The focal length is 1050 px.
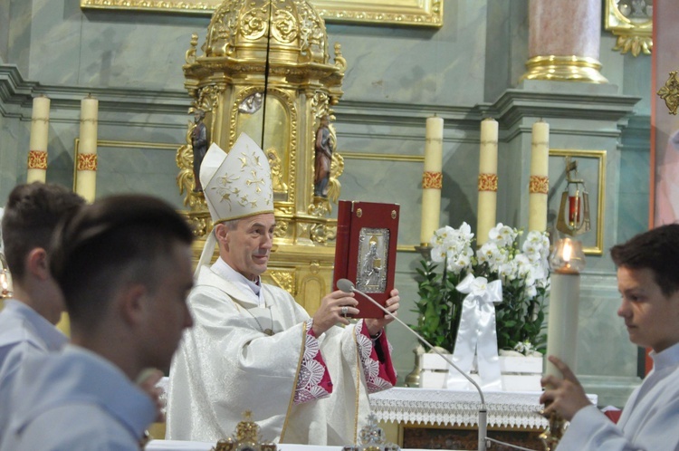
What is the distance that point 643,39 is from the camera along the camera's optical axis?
8406 millimetres

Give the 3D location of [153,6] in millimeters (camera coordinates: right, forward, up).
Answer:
(-1473, 8352, 1732)

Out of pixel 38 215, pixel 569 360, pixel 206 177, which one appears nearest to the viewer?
pixel 569 360

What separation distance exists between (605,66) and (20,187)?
648cm

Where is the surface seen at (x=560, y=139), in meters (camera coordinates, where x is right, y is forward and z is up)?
(1.66, 7.89, 0.64)

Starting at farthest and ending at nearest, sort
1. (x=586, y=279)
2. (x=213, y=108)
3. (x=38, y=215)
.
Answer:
(x=586, y=279) → (x=213, y=108) → (x=38, y=215)

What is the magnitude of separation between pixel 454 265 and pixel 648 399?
3560 mm

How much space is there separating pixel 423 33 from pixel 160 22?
211 centimetres

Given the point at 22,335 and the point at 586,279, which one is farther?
the point at 586,279

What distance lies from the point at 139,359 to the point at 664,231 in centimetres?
187

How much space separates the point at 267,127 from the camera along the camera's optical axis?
6.61 metres

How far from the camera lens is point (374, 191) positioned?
830 cm

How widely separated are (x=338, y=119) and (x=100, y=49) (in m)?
1.96

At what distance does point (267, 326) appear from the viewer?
4637 mm

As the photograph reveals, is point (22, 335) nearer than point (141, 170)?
Yes

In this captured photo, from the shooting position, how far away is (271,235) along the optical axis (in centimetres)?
472

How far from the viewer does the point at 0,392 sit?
7.80 feet

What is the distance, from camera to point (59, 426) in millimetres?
1425

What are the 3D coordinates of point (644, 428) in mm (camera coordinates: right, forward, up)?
(819, 2834, -546)

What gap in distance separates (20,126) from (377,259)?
4.73m

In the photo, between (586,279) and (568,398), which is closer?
(568,398)

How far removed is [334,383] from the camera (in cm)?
468

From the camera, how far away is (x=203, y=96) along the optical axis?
22.0 ft
